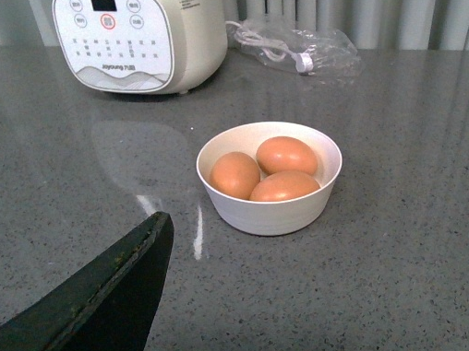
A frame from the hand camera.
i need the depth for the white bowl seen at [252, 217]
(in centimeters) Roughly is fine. 27 cm
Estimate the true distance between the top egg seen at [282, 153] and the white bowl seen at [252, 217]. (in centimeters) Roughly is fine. 8 cm
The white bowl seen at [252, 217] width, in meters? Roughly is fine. 0.11 m
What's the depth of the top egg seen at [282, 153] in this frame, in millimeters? 323 mm
